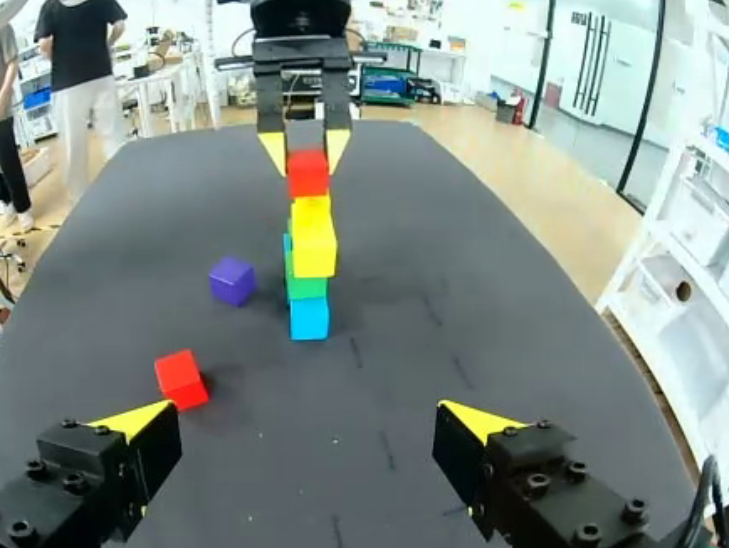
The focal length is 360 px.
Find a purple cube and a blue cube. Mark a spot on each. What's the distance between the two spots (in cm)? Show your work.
Purple cube: at (232, 278), depth: about 31.0 cm
Blue cube: at (311, 318), depth: about 28.8 cm
Difference across the image: about 7.8 cm
Depth difference = 31.0 - 28.8 = 2.2 cm
Straight-line distance = sqrt(difference across the image^2 + depth difference^2) = sqrt(7.8^2 + 2.2^2) = 8.1 cm
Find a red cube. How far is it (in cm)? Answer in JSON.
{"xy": [177, 370], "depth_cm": 23.5}
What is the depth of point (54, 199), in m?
2.107
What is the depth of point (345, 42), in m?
0.231
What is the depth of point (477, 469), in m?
0.069
